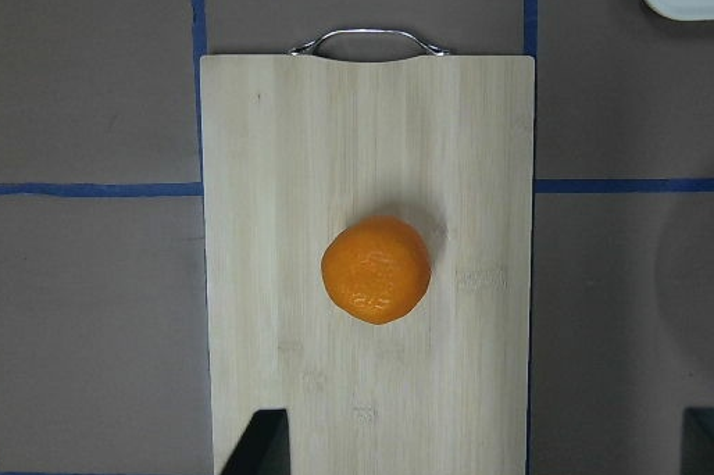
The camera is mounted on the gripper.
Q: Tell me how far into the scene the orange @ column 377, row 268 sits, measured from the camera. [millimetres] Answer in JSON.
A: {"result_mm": 408}
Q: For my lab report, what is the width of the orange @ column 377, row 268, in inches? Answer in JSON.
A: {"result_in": 2.7}
